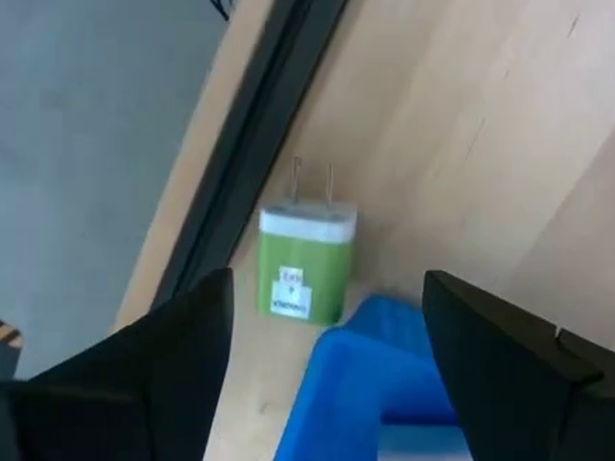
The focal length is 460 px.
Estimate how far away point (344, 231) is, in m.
0.152
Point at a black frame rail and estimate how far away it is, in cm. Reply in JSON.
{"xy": [258, 121], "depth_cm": 16.9}
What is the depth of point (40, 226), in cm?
105.8
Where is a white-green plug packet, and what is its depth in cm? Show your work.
Pixel: (306, 260)
Edge pixels: (258, 251), (350, 264)
Size in the image = sqrt((350 - 258)**2 + (264 - 251)**2) = 93 px
Physical size ~ 3.2 cm
Depth = focal length * physical size / size in the image = 460 * 3.2 / 93 = 15.8 cm
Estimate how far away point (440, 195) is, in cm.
16.9
